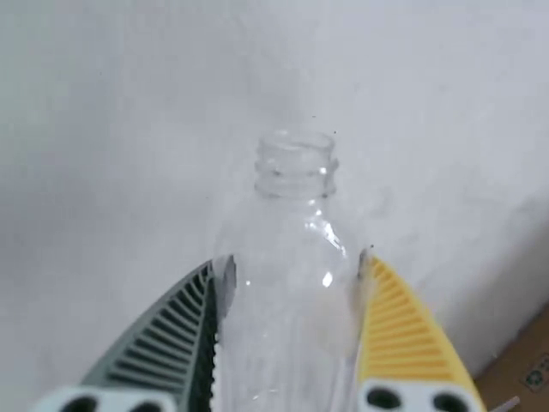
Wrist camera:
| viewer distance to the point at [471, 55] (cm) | 18 |
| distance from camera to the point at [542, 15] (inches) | 7 |
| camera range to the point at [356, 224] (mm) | 185 |
